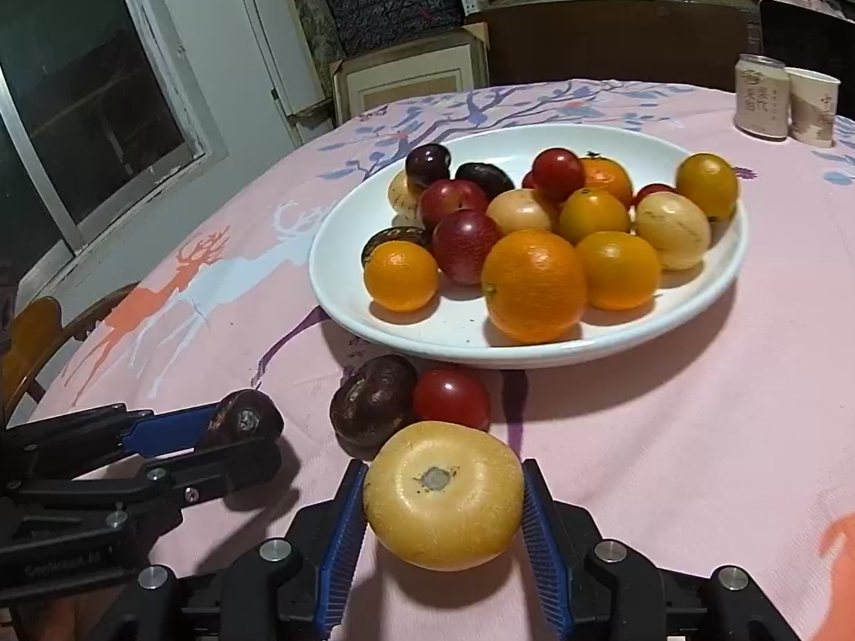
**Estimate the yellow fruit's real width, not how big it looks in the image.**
0.042 m

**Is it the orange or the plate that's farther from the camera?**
the plate

